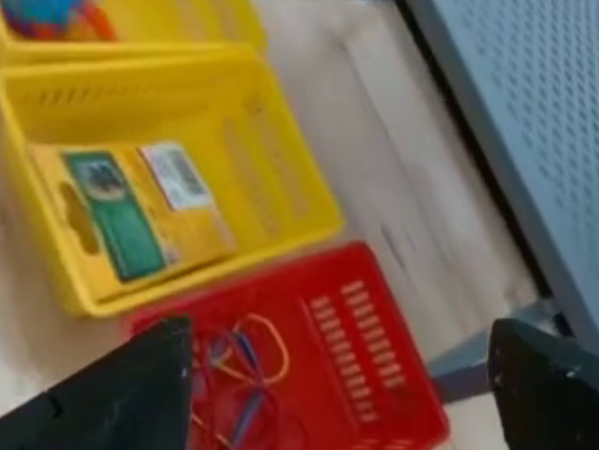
So how far away from us is the spot at (x=433, y=224) in this picture?
1: 484 mm
2: 719 mm
Answer:
1: 484 mm
So how far away from us is the spot at (x=384, y=66) in this picture?
1: 1499 mm
2: 529 mm
3: 891 mm
4: 314 mm
Answer:
2: 529 mm
So how far away from us is the spot at (x=497, y=55) in this picture?
1: 1060 mm
2: 310 mm
3: 703 mm
4: 467 mm
Answer:
2: 310 mm
So how far away from us is the spot at (x=417, y=243) in this picture?
1: 115 mm
2: 183 mm
3: 464 mm
4: 291 mm
Answer:
3: 464 mm
So how far away from us is the spot at (x=460, y=348) in this picture?
1: 784 mm
2: 445 mm
3: 2429 mm
4: 1380 mm
Answer:
2: 445 mm
So how far away from us is the spot at (x=4, y=111) in this picture?
1: 252 mm
2: 493 mm
Answer:
1: 252 mm
